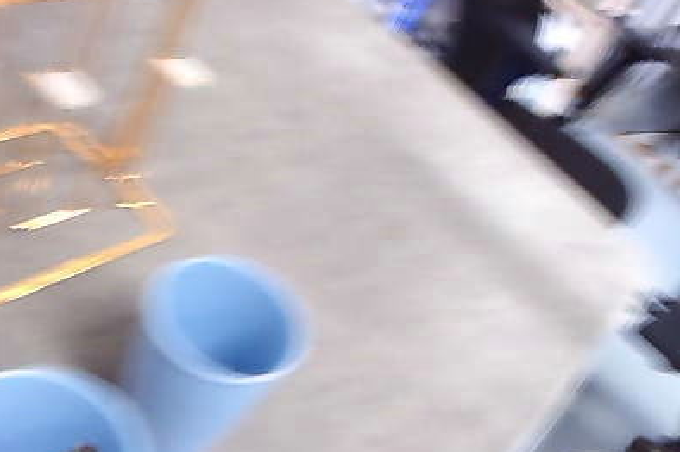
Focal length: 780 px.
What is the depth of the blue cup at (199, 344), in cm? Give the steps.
Physical span ≈ 10.1 cm
Edge pixels: (138, 402), (271, 277)
Span in the image = √((271 - 138)² + (402 - 277)²) = 183 px
Depth = focal length × physical span / span in the image = 780 × 10.1 / 183 = 43.0 cm
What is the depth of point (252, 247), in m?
0.611
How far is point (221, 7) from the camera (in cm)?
83.8
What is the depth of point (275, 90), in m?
0.782
